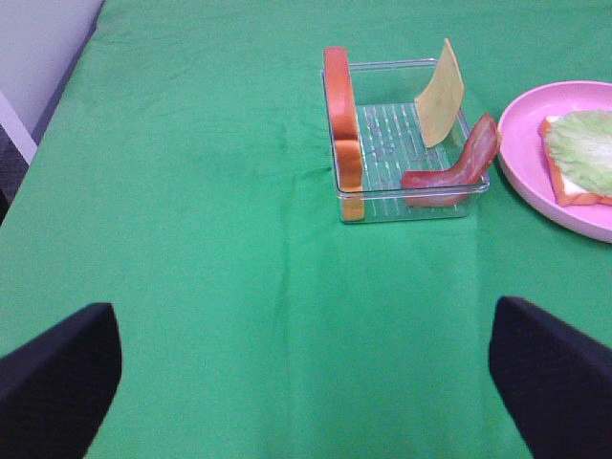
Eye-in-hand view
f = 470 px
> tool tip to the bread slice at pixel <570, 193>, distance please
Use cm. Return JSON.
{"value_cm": 39.6}
